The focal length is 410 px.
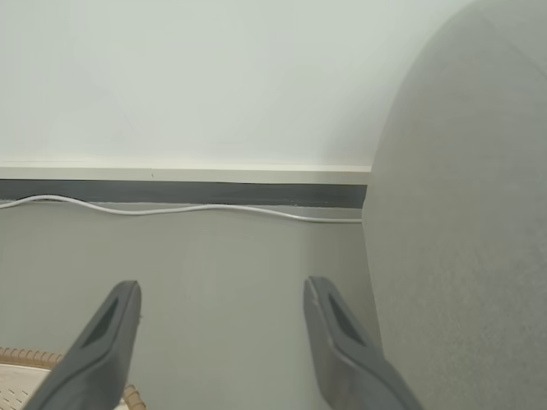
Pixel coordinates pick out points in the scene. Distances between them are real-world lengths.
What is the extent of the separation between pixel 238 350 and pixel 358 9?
0.416 m

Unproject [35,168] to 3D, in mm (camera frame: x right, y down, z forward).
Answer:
(-395, -64, 634)

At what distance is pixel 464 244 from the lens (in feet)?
0.769

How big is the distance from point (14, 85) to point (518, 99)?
0.601 meters

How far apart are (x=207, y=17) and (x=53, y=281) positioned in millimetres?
407

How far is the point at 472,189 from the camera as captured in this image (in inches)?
9.41

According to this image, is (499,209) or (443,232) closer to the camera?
(499,209)

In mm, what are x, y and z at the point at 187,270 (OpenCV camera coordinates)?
(-124, 92, 562)

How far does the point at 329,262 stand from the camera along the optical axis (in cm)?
58.6

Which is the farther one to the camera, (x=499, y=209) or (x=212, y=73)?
(x=212, y=73)

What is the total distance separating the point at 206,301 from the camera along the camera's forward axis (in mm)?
521

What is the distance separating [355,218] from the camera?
25.94 inches

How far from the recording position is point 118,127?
1.957 ft

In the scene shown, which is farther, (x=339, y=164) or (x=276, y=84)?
(x=339, y=164)

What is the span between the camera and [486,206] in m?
0.222

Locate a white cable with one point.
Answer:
(141, 213)

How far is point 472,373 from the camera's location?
8.03 inches

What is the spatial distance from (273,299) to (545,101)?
0.377 metres
